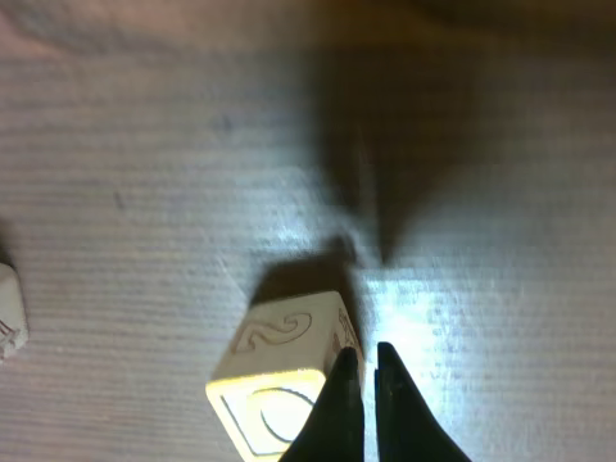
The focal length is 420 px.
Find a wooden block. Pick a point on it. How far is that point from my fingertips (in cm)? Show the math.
Where the fingertips would meet: pixel (354, 381), depth ≈ 9.5 cm
Wooden block: pixel (295, 331), depth ≈ 10.3 cm
Ahead = object depth − fingertip depth = 10.3 − 9.5 = 0.8 cm
Right of the fingertips ≈ -1.5 cm
Down from the fingertips ≈ -0.9 cm
Straight-line distance = √(ahead² + right² + down²) = √(0.8² + (-1.5)² + (-0.9)²) = 1.9 cm
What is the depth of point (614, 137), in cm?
9.2
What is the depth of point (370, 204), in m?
0.10
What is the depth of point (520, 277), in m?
0.11
